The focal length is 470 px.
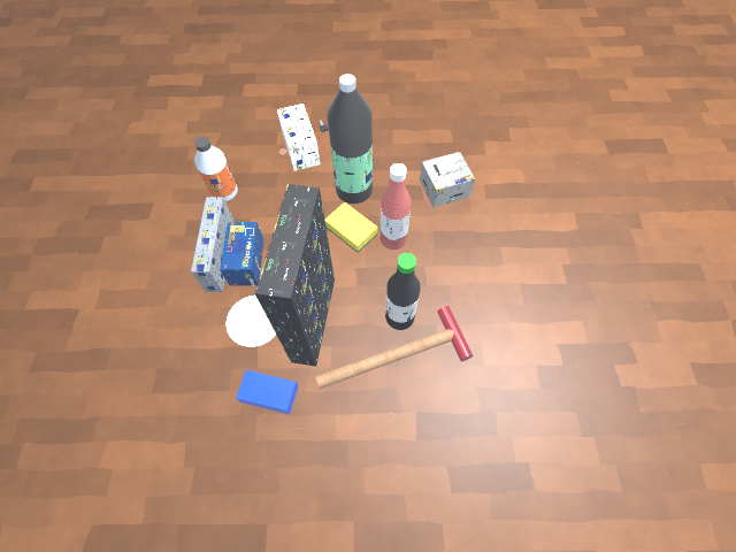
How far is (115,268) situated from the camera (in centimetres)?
101.8

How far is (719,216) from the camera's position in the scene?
1061 mm

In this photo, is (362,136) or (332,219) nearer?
(362,136)

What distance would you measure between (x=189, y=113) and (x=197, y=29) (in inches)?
13.80

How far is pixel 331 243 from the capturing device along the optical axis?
3.416 feet

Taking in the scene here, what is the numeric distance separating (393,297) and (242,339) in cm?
32.4

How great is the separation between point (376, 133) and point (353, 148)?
11.35 inches

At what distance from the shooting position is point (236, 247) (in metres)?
0.95

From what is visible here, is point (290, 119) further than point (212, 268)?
Yes

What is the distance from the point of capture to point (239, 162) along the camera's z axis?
1153 millimetres

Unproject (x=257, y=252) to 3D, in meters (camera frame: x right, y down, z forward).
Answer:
(-0.234, -0.050, 0.981)

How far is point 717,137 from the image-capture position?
1172mm

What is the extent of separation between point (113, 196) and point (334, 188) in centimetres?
52.6

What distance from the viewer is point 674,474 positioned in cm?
81.2

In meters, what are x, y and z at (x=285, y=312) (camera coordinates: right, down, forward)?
(-0.120, 0.053, 0.679)

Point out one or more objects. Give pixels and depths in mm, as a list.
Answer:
- box (267, 392): 854 mm
- sponge (351, 227): 1023 mm
- bottle (351, 142): 913 mm

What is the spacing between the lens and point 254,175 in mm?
1134

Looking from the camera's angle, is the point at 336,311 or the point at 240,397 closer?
the point at 240,397
